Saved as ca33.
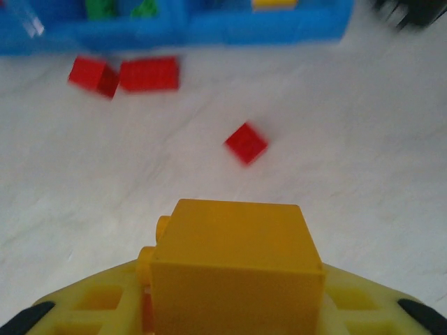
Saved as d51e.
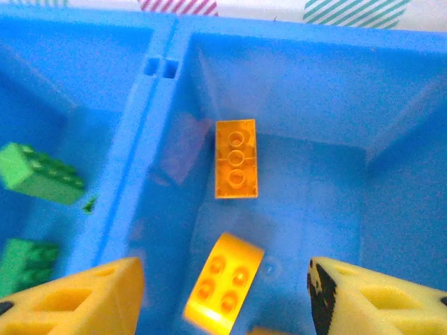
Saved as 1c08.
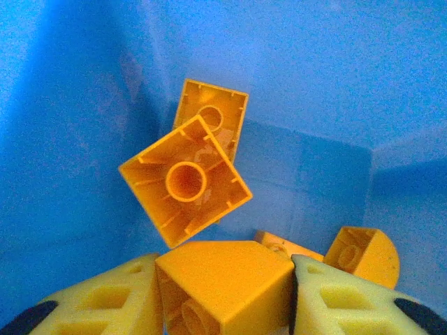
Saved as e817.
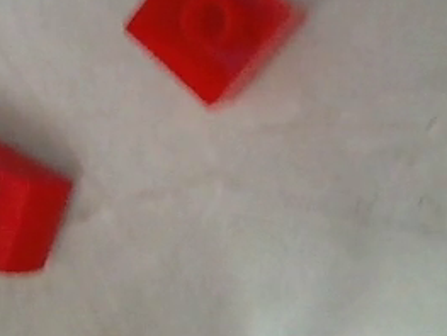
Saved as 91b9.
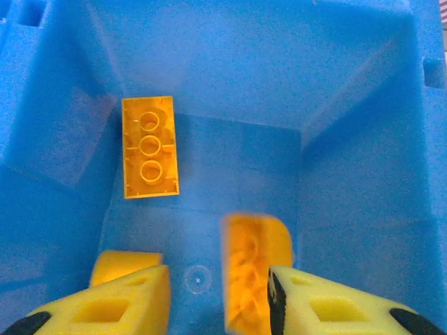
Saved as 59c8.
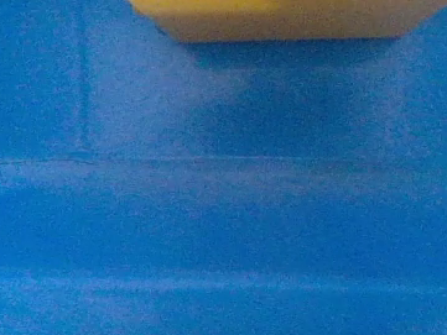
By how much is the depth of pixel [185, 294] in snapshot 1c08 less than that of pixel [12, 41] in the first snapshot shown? 224mm.
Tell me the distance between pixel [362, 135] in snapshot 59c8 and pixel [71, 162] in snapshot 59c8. 51mm.
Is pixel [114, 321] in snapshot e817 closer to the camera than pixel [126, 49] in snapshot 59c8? No.
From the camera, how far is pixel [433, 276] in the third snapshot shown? 110mm.
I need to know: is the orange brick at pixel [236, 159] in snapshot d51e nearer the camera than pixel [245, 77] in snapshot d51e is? No.
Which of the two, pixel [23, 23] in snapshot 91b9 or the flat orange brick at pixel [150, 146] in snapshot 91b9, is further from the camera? The flat orange brick at pixel [150, 146] in snapshot 91b9.
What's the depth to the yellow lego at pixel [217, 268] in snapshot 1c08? 78mm.
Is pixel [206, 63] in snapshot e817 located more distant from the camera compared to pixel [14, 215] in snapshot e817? No.
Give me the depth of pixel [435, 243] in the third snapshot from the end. 176mm.
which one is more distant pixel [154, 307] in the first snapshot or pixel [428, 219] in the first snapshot Pixel [428, 219] in the first snapshot.
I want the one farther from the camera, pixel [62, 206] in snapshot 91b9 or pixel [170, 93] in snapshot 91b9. Pixel [170, 93] in snapshot 91b9.
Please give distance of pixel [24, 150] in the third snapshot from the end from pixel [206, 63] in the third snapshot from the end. 78mm.
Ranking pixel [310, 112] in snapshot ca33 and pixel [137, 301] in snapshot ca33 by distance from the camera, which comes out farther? Pixel [310, 112] in snapshot ca33.
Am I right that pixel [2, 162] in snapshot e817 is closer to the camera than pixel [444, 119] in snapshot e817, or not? No.
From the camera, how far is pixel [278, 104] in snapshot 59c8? 85mm.
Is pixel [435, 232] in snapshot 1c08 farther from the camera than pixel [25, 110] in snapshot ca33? No.
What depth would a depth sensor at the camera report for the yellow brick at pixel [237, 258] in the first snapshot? 62mm.
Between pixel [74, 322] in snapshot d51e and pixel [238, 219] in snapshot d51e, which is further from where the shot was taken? Pixel [238, 219] in snapshot d51e.
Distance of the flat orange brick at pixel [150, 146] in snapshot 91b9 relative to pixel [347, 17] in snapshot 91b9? 123mm.
